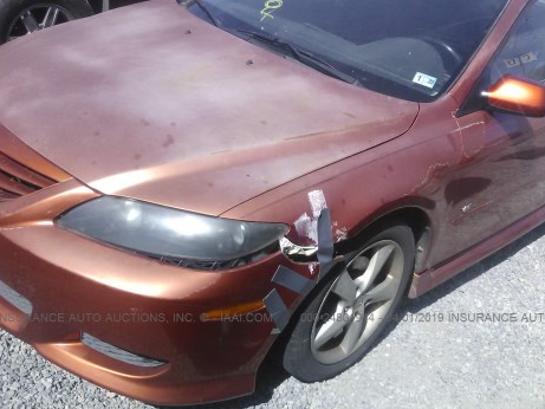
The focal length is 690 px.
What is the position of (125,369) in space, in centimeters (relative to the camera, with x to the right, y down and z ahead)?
(-48, 54, 228)

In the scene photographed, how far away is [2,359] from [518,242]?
3.09 meters

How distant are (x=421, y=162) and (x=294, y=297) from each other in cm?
79

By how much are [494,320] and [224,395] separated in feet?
5.66

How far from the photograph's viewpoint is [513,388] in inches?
123

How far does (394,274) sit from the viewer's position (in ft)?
9.70

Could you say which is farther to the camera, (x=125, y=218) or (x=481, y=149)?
(x=481, y=149)

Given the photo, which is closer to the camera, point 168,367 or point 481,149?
point 168,367

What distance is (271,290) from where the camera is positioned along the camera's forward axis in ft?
7.50

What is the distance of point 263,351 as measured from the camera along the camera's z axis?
2.41 m

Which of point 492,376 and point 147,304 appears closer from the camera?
point 147,304

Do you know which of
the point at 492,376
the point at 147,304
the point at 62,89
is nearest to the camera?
the point at 147,304

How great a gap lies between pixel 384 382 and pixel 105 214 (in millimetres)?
1458

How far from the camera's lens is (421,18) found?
3266mm

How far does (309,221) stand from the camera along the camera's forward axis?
2315 millimetres

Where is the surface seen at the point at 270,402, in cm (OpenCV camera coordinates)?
(-1, 77, 272)

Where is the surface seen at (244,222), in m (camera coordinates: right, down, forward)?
(-0.09, 0.06, 2.19)

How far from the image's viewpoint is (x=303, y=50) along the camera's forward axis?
315 cm

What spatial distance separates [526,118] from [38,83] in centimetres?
223

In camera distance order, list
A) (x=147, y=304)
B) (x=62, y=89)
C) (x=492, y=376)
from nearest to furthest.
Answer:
(x=147, y=304) < (x=62, y=89) < (x=492, y=376)

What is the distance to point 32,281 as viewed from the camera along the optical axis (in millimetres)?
2229

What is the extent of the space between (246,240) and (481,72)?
4.90 ft

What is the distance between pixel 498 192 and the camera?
3278mm
